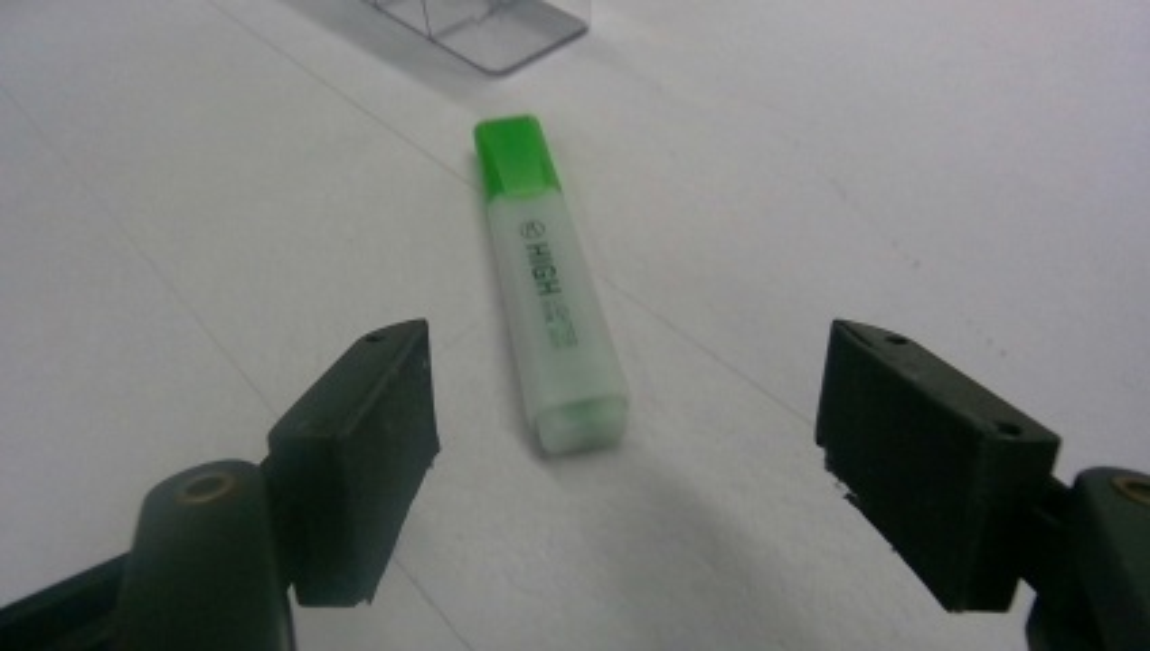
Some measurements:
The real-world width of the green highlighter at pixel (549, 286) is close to 2.5 cm.
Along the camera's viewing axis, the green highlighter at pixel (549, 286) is 15.9 cm out.
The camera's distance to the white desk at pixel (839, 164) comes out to 21.1 cm.
